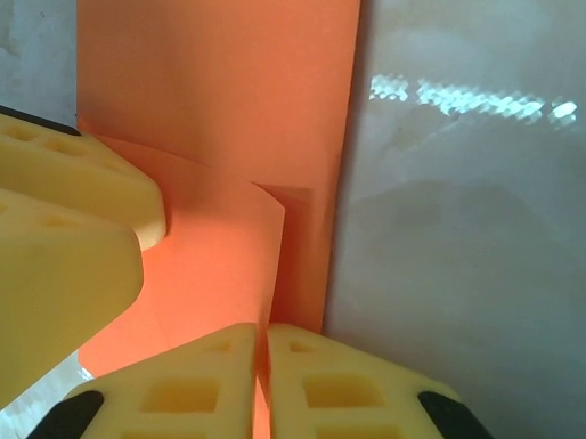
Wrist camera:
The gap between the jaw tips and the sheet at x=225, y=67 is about 2 in.
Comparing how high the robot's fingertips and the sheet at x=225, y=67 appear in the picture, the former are lower.
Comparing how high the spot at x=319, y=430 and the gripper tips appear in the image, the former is lower.
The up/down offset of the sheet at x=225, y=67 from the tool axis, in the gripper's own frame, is 2 in up.
